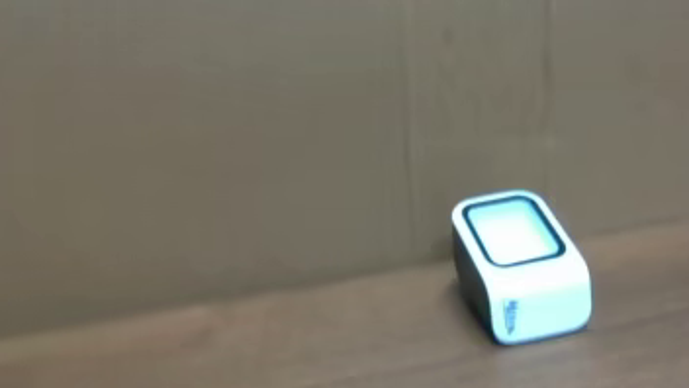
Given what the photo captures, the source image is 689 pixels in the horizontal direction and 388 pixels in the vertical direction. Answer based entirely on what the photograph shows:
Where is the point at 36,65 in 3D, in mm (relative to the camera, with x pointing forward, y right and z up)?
(578, -286, 119)

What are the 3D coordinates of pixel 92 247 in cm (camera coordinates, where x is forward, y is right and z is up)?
(64.5, -26.2, -5.6)

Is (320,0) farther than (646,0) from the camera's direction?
No

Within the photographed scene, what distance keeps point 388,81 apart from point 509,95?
0.408 feet

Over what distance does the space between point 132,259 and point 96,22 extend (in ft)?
0.784

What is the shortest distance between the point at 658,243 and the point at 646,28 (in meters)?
0.218

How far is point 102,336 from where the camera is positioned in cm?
62.9

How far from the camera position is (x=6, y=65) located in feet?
1.885

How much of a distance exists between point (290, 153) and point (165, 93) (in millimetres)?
134

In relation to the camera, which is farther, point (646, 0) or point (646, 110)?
point (646, 110)

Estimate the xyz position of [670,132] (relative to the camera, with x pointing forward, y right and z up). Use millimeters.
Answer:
(686, 340, 64)

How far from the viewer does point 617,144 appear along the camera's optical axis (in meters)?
0.683

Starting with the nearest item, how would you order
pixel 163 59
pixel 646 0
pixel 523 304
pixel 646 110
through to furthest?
pixel 523 304 < pixel 163 59 < pixel 646 0 < pixel 646 110

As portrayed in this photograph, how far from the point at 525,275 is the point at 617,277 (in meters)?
0.149

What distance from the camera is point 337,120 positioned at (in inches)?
24.95

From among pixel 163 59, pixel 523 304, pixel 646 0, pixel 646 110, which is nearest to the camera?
pixel 523 304

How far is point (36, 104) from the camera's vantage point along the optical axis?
1.934 ft

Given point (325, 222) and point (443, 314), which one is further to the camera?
point (325, 222)

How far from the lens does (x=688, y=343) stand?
52.1 centimetres

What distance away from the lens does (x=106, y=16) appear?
572 millimetres

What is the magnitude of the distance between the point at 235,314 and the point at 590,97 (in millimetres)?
421

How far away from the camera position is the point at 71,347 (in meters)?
0.612

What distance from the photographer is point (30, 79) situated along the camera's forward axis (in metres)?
0.581
